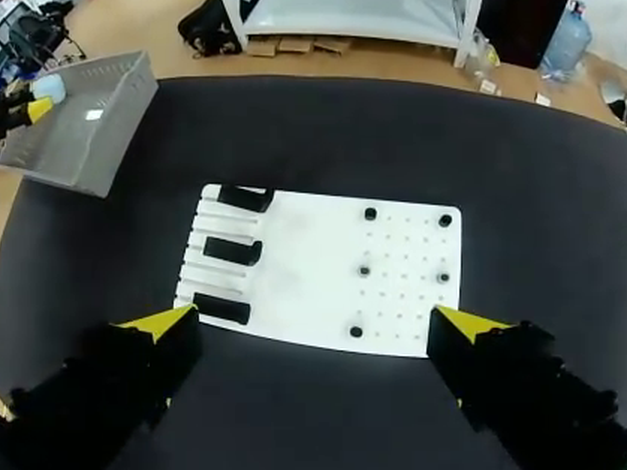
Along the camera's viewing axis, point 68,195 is 40.4 centimetres out.
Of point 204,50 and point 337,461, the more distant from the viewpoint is point 204,50.
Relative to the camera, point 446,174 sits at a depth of 33.6 centimetres.
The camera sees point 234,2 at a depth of 118.2 centimetres.
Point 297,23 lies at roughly 127.5 centimetres from the camera.
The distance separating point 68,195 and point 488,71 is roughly 160.6 centimetres.
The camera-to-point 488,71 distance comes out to 117.1 centimetres.
